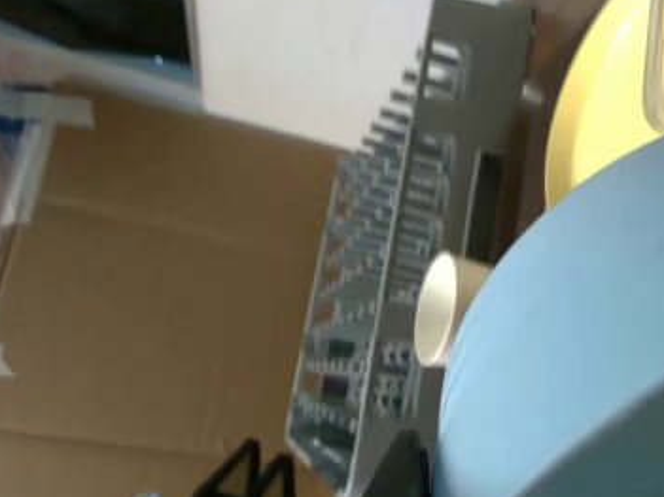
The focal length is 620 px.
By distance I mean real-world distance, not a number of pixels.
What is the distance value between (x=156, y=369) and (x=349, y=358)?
1.244ft

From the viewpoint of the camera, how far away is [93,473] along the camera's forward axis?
107.7 centimetres

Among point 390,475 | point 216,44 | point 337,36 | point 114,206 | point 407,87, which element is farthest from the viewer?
point 114,206

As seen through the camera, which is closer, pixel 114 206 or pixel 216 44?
pixel 216 44

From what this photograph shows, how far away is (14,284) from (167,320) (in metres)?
0.251

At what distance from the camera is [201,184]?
1.167 metres

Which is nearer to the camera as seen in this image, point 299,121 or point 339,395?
point 339,395

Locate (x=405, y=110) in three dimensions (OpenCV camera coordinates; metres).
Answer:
(0.120, -0.220, 0.974)

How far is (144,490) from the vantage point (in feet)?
3.541

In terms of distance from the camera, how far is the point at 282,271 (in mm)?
1159

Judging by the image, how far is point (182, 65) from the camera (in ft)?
3.935

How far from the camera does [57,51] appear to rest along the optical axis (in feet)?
3.900

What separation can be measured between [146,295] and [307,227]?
303 mm

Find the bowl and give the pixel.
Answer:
(644, 316)

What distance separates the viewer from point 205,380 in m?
1.114

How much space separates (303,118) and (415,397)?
73.6cm

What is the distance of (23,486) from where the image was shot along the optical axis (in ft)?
3.503

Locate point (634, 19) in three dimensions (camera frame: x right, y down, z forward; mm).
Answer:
(193, -147, 367)
